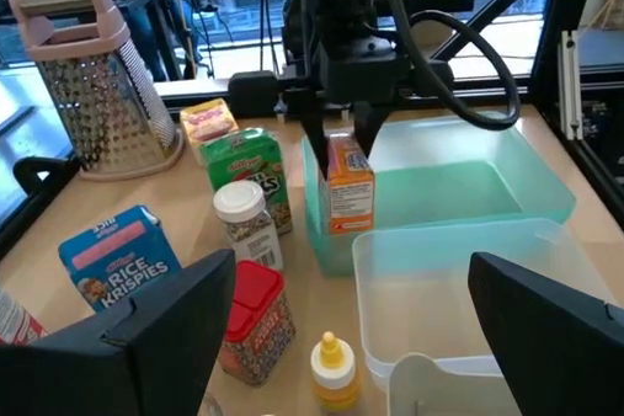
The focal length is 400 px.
For the white-capped spice jar at (240, 200) to switch to the other side of the gripper, must it move left or right in the camera's view?
right

Keeping the yellow-capped bottle at (336, 377) visible while masking the white-capped spice jar at (240, 200), from which side of the image should a card slide in: right or left?
left

If a left-to-right scan line sweeps across the photo, does it pass the gripper before or after the red-lidded jar at (262, 330)?
after

